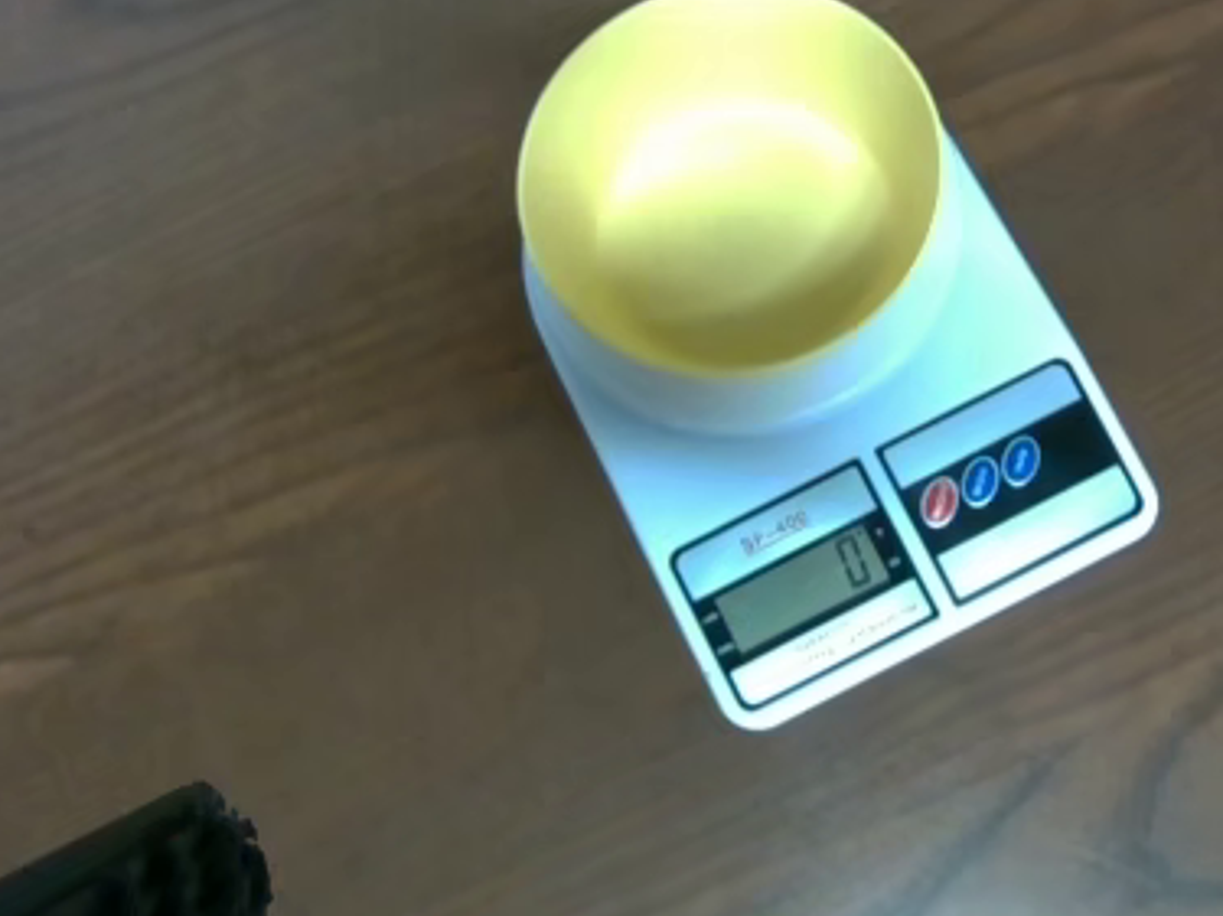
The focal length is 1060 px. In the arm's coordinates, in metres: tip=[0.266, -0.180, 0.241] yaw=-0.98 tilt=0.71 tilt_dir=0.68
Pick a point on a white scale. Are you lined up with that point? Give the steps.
White scale: pixel (852, 532)
Where the gripper would land, going straight down: (815, 789)
Offset right in the picture ~ 0.011 m
Offset up in the picture ~ 0.078 m
Picture right, in the arm's axes = (cos(yaw), sin(yaw)) = (cos(-0.98), sin(-0.98)) = (0.557, -0.830)
Picture up, in the arm's axes = (-sin(yaw), cos(yaw)) = (0.830, 0.557)
Move = offset right * picture right + offset up * picture up = 0.011 * (0.557, -0.830) + 0.078 * (0.830, 0.557) = (0.071, 0.034) m
Goal = tip + move = (0.266, -0.180) + (0.071, 0.034) = (0.337, -0.146) m
Length of the move = sqrt(0.071**2 + 0.034**2) = 0.079 m
Lined up (within 0.02 m)? 0.079 >= 0.02, so no
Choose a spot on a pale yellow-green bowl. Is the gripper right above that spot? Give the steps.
Pale yellow-green bowl: pixel (728, 197)
Where the gripper would land, going straight down: (815, 789)
Offset right in the picture ~ -0.026 m
Offset up in the picture ~ 0.177 m
Picture right, in the arm's axes = (cos(yaw), sin(yaw)) = (cos(-0.98), sin(-0.98)) = (0.557, -0.830)
Picture up, in the arm's axes = (-sin(yaw), cos(yaw)) = (0.830, 0.557)
Move = offset right * picture right + offset up * picture up = -0.026 * (0.557, -0.830) + 0.177 * (0.830, 0.557) = (0.132, 0.120) m
Goal = tip + move = (0.266, -0.180) + (0.132, 0.120) = (0.398, -0.060) m
Length of the move = sqrt(0.132**2 + 0.120**2) = 0.178 m
Lined up (within 0.02 m)? 0.178 >= 0.02, so no
